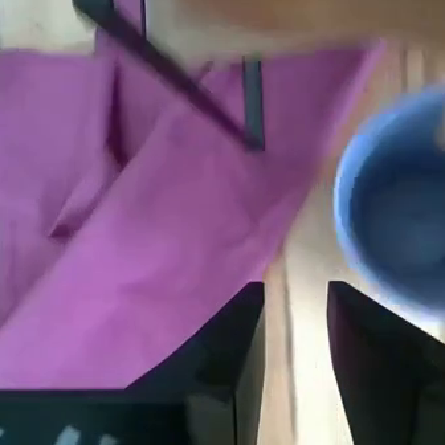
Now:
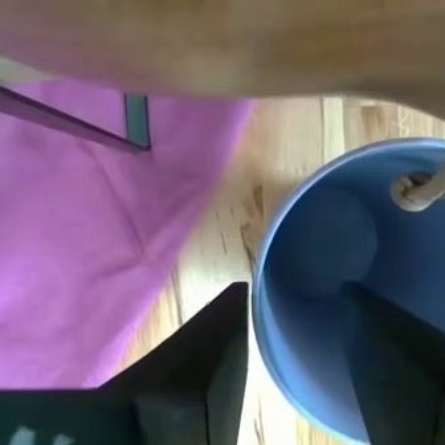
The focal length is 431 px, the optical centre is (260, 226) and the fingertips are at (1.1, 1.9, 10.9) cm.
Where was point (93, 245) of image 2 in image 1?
[219, 224]
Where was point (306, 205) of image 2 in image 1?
[389, 185]
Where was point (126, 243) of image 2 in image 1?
[243, 222]
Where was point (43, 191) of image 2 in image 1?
[186, 180]
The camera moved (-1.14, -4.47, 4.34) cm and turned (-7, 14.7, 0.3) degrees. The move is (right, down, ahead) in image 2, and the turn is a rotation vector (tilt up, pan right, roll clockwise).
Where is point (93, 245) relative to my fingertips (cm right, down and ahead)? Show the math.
Same point in image 1: (219, 224)
Lens distortion: small
With the camera's turn undone = (219, 224) rotated by (7, -14.7, -0.3) degrees = (101, 170)
Shift in y = 170 - 245 = -75 px
Pixels from centre = 170 - 226 = -56 px
Depth = (focal length * move down - pixels from centre * move ahead) / shift = (431 * (-4.47) - (-56) * 4.34) / (-75) = (-1926.57 - (-243.04)) / (-75) = -1683.53 / (-75) = 22.4 cm
Right of the camera = (x - centre x) * depth / focal length = (93 - 260) * 22.4 / 431 = -8.7 cm
Down from the camera = (y - centre y) * depth / focal length = (245 - 226) * 22.4 / 431 = 1.0 cm
Offset = (right, down, depth) - fingertips = (-8.7, 1.0, 22.4) - (1.1, 1.9, 10.9) = (-9.8, -0.9, 11.5) cm
Between the fingers? no
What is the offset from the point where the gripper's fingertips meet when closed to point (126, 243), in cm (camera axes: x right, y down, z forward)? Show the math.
Same point in image 1: (243, 222)
Lens distortion: small
With the camera's turn undone = (243, 222) rotated by (7, -14.7, -0.3) degrees = (128, 168)
Shift in y = 168 - 243 = -75 px
Pixels from centre = 168 - 226 = -58 px
Depth = (focal length * move down - pixels from centre * move ahead) / shift = (431 * (-4.47) - (-58) * 4.34) / (-75) = (-1926.57 - (-251.72)) / (-75) = -1674.85 / (-75) = 22.3 cm
Right of the camera = (x - centre x) * depth / focal length = (126 - 260) * 22.3 / 431 = -6.9 cm
Down from the camera = (y - centre y) * depth / focal length = (243 - 226) * 22.3 / 431 = 0.9 cm
Offset = (right, down, depth) - fingertips = (-6.9, 0.9, 22.3) - (1.1, 1.9, 10.9) = (-8.0, -1.0, 11.4) cm
Between the fingers? no
